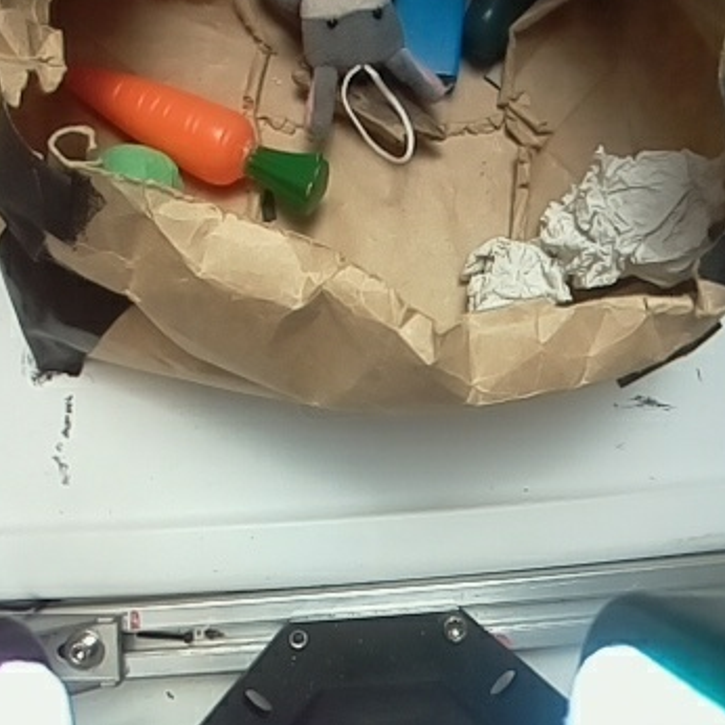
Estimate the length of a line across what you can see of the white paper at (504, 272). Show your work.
Physical size ≈ 3.8 cm
Edges: (463, 277), (559, 267)
Size in the image = √((559 - 463)² + (277 - 267)²) = 97 px
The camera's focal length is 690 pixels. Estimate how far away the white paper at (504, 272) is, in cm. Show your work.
Distance = focal length × physical size / size in the image = 690 × 3.8 / 97 = 27.0 cm
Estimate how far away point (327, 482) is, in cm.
28.5
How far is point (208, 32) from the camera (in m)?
0.300
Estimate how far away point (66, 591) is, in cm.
28.1
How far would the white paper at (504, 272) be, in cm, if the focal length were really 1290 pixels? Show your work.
Distance = focal length × physical size / size in the image = 1290 × 3.8 / 97 = 50.5 cm
